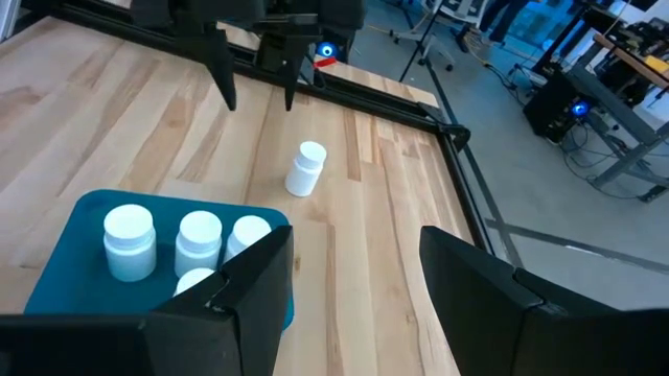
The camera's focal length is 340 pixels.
Question: Lateral shift needed to align the end effector with the round cap @ 129,219 in millimetres? Use a full sentence.
Answer: In the left-right direction, the round cap @ 129,219 is displaced from the claw by 182 mm to the left.

Question: distance from camera to the round cap @ 129,219 in millimetres? Use a full sentence.
Answer: The round cap @ 129,219 appears at a camera distance of 285 mm.

